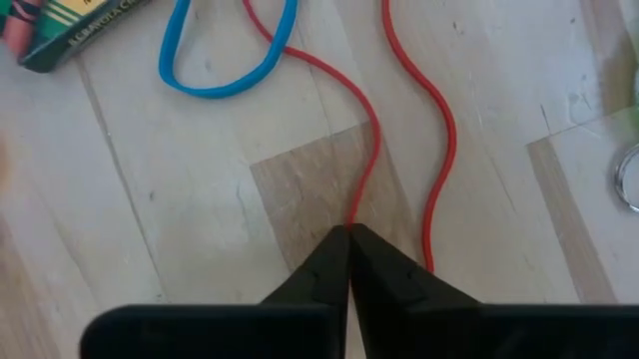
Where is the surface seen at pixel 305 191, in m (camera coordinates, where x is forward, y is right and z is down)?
(0.098, -0.005, 0.003)

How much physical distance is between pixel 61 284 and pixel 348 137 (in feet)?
0.336

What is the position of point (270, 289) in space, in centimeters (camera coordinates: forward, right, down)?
(10.0, -1.6, 3.3)

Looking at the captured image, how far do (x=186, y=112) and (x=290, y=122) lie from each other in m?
0.032

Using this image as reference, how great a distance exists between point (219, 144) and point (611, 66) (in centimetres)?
11.8

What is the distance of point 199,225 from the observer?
99 mm

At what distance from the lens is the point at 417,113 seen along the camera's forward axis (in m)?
0.096

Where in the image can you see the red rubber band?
(376, 138)

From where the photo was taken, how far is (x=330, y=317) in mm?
35

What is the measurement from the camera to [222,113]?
0.097 metres

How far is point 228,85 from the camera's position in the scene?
0.095 metres

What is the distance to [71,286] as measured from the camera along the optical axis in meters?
0.102

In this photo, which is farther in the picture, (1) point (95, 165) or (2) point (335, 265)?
(1) point (95, 165)

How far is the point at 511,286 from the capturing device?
0.099 meters

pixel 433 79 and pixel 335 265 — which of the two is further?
pixel 433 79

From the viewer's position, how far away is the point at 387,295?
0.065m

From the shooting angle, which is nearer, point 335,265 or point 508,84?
point 335,265

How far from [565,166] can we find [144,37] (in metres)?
0.132
